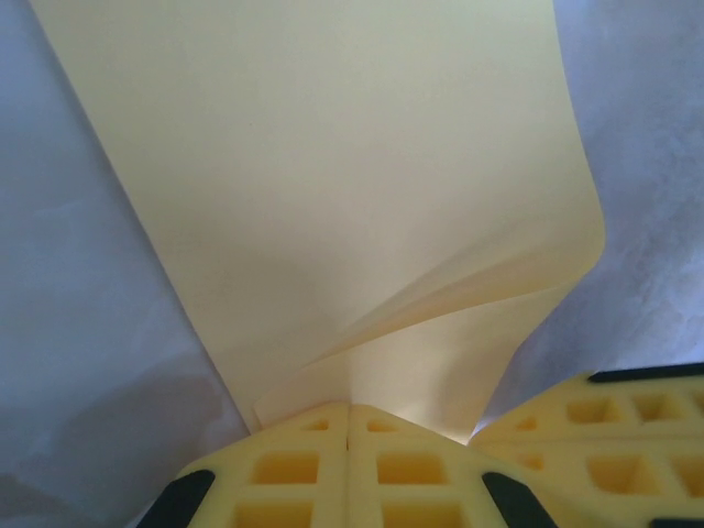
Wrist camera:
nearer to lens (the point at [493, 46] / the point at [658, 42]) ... the point at [493, 46]
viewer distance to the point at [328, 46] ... 71 mm
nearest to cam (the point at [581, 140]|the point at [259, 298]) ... the point at [259, 298]
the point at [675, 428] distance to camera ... 76 mm
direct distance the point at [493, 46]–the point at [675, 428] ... 81 mm
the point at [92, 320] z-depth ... 64 mm
